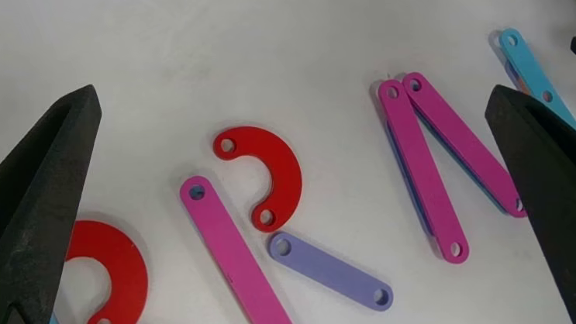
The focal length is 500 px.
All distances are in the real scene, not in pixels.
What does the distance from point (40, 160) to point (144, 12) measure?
0.247 metres

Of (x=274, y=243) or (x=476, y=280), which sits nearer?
(x=274, y=243)

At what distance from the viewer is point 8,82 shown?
0.926ft

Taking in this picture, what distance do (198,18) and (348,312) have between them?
212 mm

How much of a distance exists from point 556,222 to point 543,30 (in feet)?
1.205

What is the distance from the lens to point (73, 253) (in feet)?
0.889

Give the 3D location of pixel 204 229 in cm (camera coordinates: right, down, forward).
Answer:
(-4.9, 3.9, 29.2)

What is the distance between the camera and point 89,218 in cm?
28.3

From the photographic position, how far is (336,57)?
0.350m

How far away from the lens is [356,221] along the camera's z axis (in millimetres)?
333

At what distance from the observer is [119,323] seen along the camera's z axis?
0.272 m

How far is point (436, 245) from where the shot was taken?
1.139 feet

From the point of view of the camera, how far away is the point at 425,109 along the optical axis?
1.151 ft

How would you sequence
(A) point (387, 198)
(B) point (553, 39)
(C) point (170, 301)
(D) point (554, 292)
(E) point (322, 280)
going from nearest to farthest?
(C) point (170, 301) < (E) point (322, 280) < (A) point (387, 198) < (D) point (554, 292) < (B) point (553, 39)

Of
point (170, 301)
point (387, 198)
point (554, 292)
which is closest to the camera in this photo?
point (170, 301)

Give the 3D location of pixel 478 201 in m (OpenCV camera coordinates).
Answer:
(0.133, 0.027, 0.363)

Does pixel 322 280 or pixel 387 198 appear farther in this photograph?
pixel 387 198

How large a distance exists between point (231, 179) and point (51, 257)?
0.729ft

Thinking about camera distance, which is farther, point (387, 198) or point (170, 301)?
point (387, 198)

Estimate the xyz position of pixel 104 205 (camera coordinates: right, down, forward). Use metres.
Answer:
(-0.107, 0.025, 0.287)

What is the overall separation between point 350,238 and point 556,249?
0.232m

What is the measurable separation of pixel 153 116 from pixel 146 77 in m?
0.026

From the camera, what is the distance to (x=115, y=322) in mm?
272
